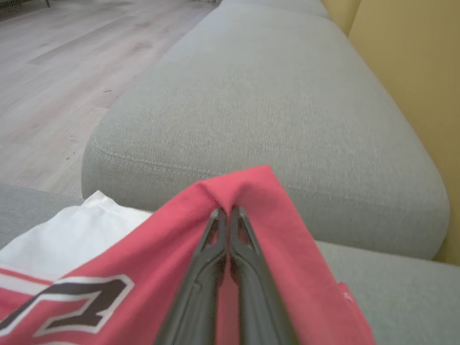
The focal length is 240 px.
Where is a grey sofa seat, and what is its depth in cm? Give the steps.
Position in the image: (263, 94)
Endpoints: (125, 92), (422, 146)
Span in pixels = √((422 - 125)² + (146 - 92)²) = 302 px
Real span ≈ 50.3 cm
Distance = focal length × real span / span in pixels = 240 × 50.3 / 302 = 40.0 cm
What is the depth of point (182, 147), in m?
0.326
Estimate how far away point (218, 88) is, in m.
0.409
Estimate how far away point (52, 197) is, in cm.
22.9
